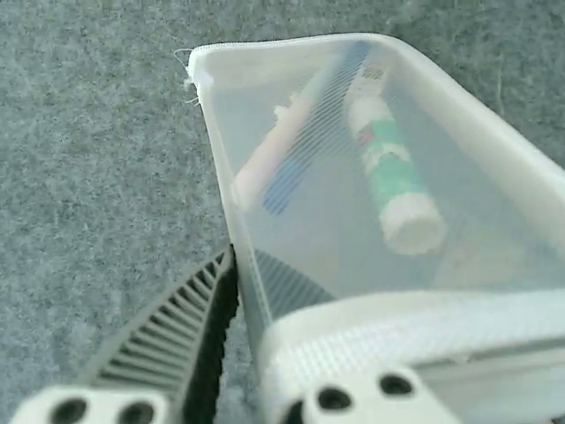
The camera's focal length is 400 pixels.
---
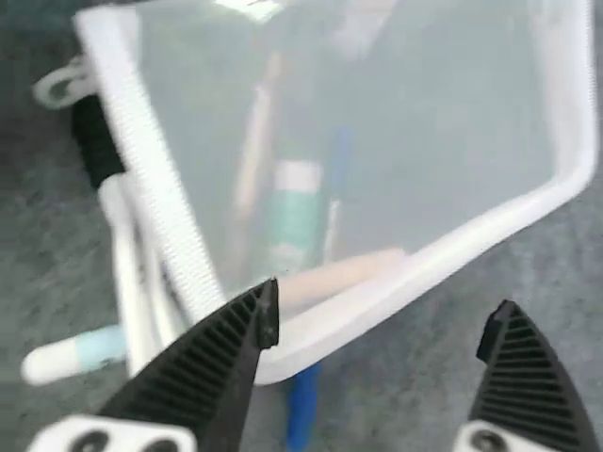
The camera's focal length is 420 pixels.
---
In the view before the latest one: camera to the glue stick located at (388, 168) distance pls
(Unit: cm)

22.1

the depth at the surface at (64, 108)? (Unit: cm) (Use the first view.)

23.9

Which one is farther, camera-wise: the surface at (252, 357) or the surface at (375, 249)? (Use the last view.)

surface at (375, 249)

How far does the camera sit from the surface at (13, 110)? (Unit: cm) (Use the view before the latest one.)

23.9

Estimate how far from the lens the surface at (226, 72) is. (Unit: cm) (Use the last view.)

17.5

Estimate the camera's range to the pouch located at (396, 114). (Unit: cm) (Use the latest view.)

19.4

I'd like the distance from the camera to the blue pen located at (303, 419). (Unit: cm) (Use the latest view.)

19.2

